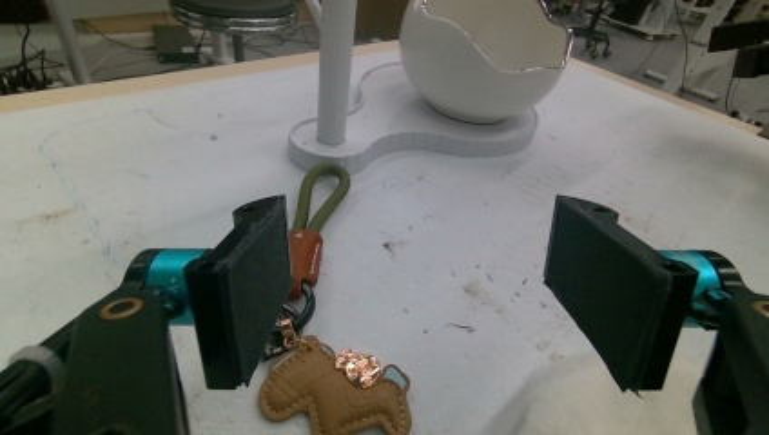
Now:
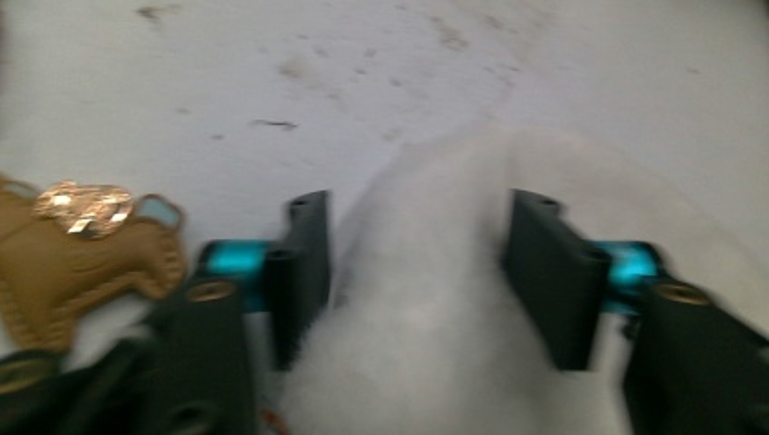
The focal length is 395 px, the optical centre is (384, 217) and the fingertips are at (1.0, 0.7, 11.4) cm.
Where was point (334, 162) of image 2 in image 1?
[501, 360]
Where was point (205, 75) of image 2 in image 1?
[418, 288]
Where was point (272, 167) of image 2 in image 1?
[459, 358]
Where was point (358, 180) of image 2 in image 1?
[517, 377]
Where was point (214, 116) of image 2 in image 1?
[423, 317]
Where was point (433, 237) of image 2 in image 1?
out of view
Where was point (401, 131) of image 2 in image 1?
[549, 343]
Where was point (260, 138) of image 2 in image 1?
[451, 335]
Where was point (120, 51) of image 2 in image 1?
[372, 269]
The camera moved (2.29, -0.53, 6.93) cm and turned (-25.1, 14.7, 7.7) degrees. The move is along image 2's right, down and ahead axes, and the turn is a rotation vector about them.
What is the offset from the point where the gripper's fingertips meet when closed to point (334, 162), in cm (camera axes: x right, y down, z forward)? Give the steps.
In image 1: (501, 360)
Lens distortion: small
Corrected for the turn = (501, 360) rotated by (25.1, -14.7, -7.7) degrees = (397, 170)
Shift in x = 397 − 334 = 63 px
Pixels from centre = 397 − 384 = 13 px
Depth = (focal length × move right − pixels from centre × move ahead) ÷ shift = (395 × 2.29 − 13 × 6.93) ÷ 63 = (904.55 − 90.09) ÷ 63 = 814.46 ÷ 63 = 12.9 cm
Right of the camera = (x − centre x) × depth ÷ focal length = (334 − 384) × 12.9 ÷ 395 = -1.6 cm
Down from the camera = (y − centre y) × depth ÷ focal length = (162 − 217) × 12.9 ÷ 395 = -1.8 cm
From the fingertips = (right, down, depth) − fingertips = (-1.6, -1.8, 12.9) − (1.0, 0.7, 11.4) = (-2.6, -2.5, 1.5) cm
If I closed now, would that point be between the fingertips? no
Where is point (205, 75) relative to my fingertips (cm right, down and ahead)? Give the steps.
In image 1: (418, 288)
Lens distortion: small
Corrected for the turn = (418, 288) rotated by (25.1, -14.7, -7.7) degrees = (312, 113)
Shift in x = 312 − 205 = 107 px
Pixels from centre = 312 − 384 = -72 px
Depth = (focal length × move right − pixels from centre × move ahead) ÷ shift = (395 × 2.29 − (-72) × 6.93) ÷ 107 = (904.55 − (-498.96)) ÷ 107 = 1403.51 ÷ 107 = 13.1 cm
Right of the camera = (x − centre x) × depth ÷ focal length = (205 − 384) × 13.1 ÷ 395 = -5.9 cm
Down from the camera = (y − centre y) × depth ÷ focal length = (75 − 217) × 13.1 ÷ 395 = -4.7 cm
From the fingertips = (right, down, depth) − fingertips = (-5.9, -4.7, 13.1) − (1.0, 0.7, 11.4) = (-6.9, -5.4, 1.7) cm
If I closed now, would that point be between the fingertips? no
